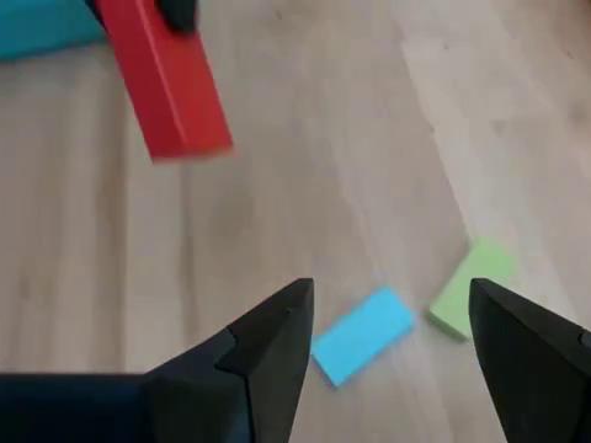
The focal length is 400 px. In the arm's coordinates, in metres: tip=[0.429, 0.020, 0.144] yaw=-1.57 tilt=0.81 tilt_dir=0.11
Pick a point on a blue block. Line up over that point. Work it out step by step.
Blue block: pixel (377, 324)
Where the gripper would land: (396, 356)
Error right in the picture ≈ -0.010 m
Error up in the picture ≈ 0.017 m
Picture right, in the arm's axes = (cos(yaw), sin(yaw)) = (cos(-1.57), sin(-1.57)) = (0.001, -1.000)
Picture up, in the arm's axes = (-sin(yaw), cos(yaw)) = (1.000, 0.001)
Move = error right × picture right + error up × picture up = -0.010 × (0.001, -1.000) + 0.017 × (1.000, 0.001) = (0.017, 0.010) m
New position = tip + move = (0.429, 0.020) + (0.017, 0.010) = (0.446, 0.030) m
Length of the move = √(0.017² + 0.010²) = 0.01972 m
Lined up before moving (within 0.02 m)? 0.01972 < 0.02, so yes
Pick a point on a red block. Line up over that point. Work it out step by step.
Red block: pixel (166, 71)
Where the gripper would land: (396, 356)
Error right in the picture ≈ -0.066 m
Error up in the picture ≈ 0.065 m
Picture right, in the arm's axes = (cos(yaw), sin(yaw)) = (cos(-1.57), sin(-1.57)) = (0.001, -1.000)
Picture up, in the arm's axes = (-sin(yaw), cos(yaw)) = (1.000, 0.001)
Move = error right × picture right + error up × picture up = -0.066 × (0.001, -1.000) + 0.065 × (1.000, 0.001) = (0.065, 0.066) m
New position = tip + move = (0.429, 0.020) + (0.065, 0.066) = (0.494, 0.086) m
Length of the move = √(0.065² + 0.066²) = 0.093 m
Lined up before moving (within 0.02 m)? 0.093 ≥ 0.02, so no
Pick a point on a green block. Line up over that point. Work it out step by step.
Green block: pixel (489, 263)
Where the gripper would land: (396, 356)
Error right in the picture ≈ 0.060 m
Error up in the picture ≈ 0.054 m
Picture right, in the arm's axes = (cos(yaw), sin(yaw)) = (cos(-1.57), sin(-1.57)) = (0.001, -1.000)
Picture up, in the arm's axes = (-sin(yaw), cos(yaw)) = (1.000, 0.001)
Move = error right × picture right + error up × picture up = 0.060 × (0.001, -1.000) + 0.054 × (1.000, 0.001) = (0.054, -0.060) m
New position = tip + move = (0.429, 0.020) + (0.054, -0.060) = (0.483, -0.040) m
Length of the move = √(0.054² + (-0.060)²) = 0.081 m
Lined up before moving (within 0.02 m)? 0.081 ≥ 0.02, so no
